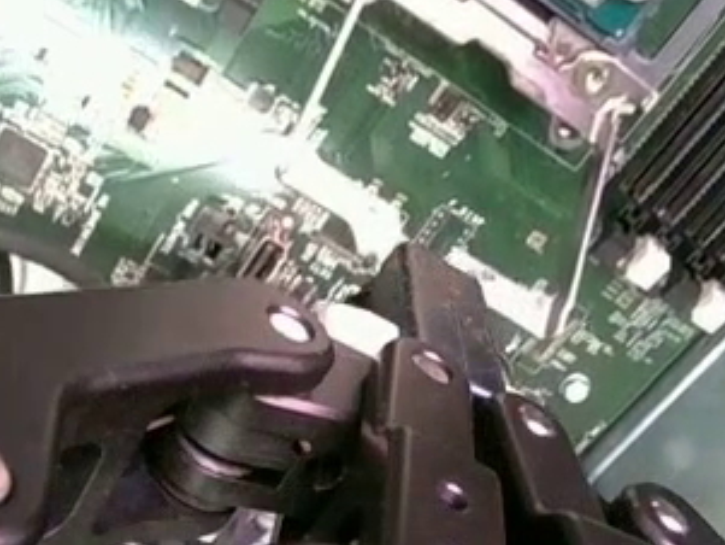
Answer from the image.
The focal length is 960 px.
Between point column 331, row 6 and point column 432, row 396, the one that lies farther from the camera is point column 331, row 6.
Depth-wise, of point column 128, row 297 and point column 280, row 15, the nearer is point column 128, row 297.
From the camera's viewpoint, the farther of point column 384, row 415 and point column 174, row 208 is point column 174, row 208.
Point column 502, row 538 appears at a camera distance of 9.3cm.
